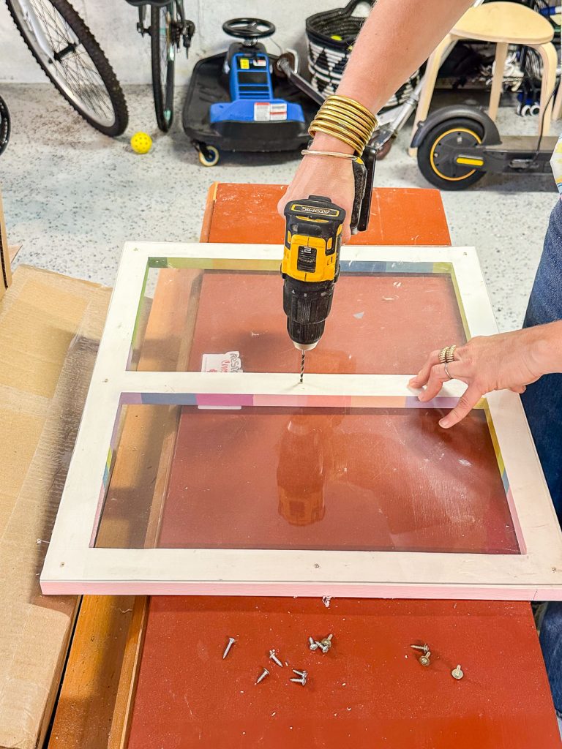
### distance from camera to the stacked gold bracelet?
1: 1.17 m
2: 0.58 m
1

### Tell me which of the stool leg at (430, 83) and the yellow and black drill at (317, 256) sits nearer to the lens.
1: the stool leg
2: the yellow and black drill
2

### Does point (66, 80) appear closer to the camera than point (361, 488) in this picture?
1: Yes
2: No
2

